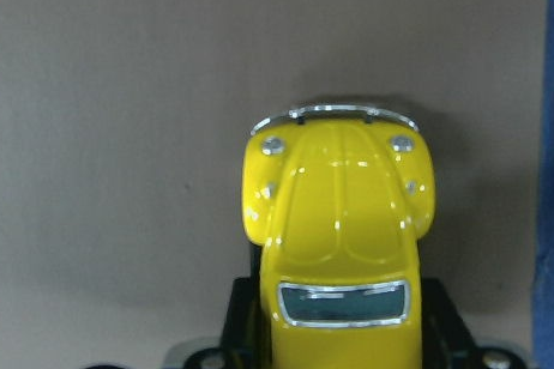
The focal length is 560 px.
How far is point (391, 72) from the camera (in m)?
0.150
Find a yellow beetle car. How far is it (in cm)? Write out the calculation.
Pixel: (339, 175)
Edges: (260, 250), (416, 250)
Apparent size = 416 - 260 = 156 px
True size ≈ 3.6 cm
Depth = focal length * true size / apparent size = 560 * 3.6 / 156 = 12.9 cm
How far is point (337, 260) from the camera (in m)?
0.126
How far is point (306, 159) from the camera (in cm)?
13.4
